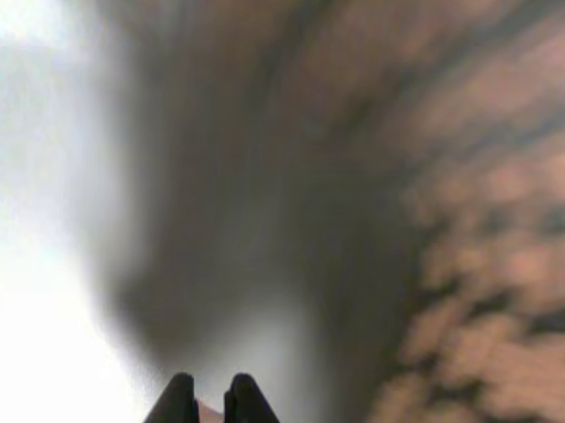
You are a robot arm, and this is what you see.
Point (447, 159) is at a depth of 17.8cm.
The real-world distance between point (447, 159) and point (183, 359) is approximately 12.7cm.
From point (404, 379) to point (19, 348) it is 15.4cm.
